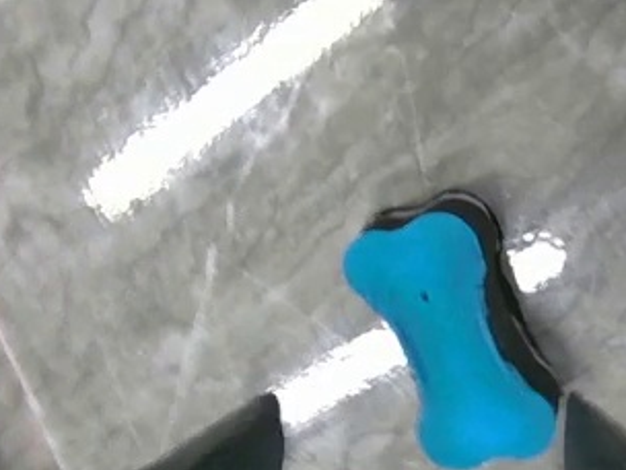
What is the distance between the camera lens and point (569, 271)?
0.20 meters

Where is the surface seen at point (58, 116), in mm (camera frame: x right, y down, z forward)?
(-68, -31, 238)

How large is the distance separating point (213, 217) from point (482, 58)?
0.09m

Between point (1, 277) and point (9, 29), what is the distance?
0.08 metres

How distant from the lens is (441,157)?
0.20 metres

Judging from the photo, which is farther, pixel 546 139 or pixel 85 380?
pixel 85 380

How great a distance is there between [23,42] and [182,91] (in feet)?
0.15

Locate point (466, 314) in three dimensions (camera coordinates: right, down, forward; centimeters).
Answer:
(3.7, 1.9, 19.4)

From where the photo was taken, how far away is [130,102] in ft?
0.75

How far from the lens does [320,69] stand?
208 millimetres

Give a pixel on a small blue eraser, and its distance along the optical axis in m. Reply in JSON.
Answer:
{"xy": [443, 345], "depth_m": 0.198}

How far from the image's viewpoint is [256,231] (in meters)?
0.23

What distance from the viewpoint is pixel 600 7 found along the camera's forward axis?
0.592 ft

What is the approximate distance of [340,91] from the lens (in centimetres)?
20.8

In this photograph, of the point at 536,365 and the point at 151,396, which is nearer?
the point at 536,365

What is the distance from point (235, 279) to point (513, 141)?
0.294 feet

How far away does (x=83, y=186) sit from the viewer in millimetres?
244
